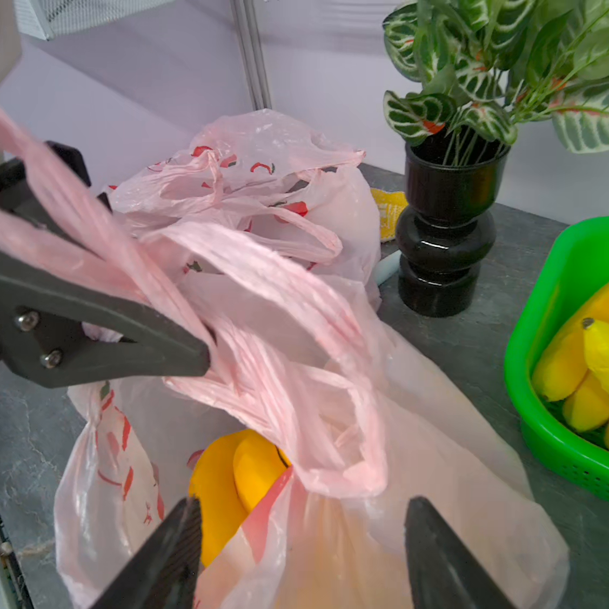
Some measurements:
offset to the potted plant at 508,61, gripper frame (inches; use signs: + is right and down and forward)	(6, -5, 9)
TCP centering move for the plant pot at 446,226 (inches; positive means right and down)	(6, 0)
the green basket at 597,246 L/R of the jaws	right
